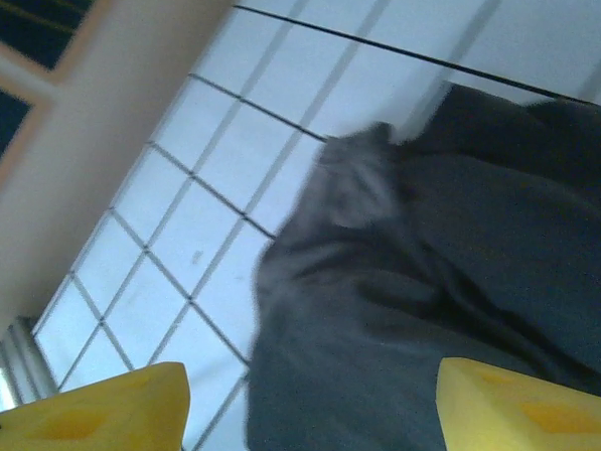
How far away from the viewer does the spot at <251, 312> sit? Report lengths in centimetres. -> 35.2
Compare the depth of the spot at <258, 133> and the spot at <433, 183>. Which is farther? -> spot at <258, 133>
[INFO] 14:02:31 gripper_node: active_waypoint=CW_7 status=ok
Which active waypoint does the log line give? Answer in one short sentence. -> The active waypoint is CW_7.
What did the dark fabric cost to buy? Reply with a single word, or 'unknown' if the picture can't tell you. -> Unknown
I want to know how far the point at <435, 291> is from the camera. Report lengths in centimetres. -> 21.6
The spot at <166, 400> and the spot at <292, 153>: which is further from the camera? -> spot at <292, 153>
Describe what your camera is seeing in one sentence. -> A crumpled dark grey cloth lies on a white surface marked with a grid of dark lines, with two yellow gripper fingers at the bottom edge of the view.
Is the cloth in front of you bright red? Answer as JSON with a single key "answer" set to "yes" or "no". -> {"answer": "no"}
